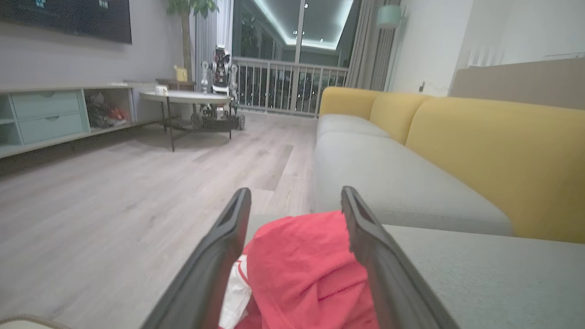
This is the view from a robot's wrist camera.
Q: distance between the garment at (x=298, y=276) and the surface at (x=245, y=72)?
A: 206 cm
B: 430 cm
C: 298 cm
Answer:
B
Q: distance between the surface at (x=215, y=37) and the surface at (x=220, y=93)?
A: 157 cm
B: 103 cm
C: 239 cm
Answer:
A
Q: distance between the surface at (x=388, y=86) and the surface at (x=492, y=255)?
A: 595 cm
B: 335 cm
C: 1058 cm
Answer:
B
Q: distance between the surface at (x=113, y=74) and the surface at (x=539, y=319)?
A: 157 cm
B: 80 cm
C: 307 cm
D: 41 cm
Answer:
C
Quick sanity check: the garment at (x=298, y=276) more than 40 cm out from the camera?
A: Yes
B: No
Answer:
B
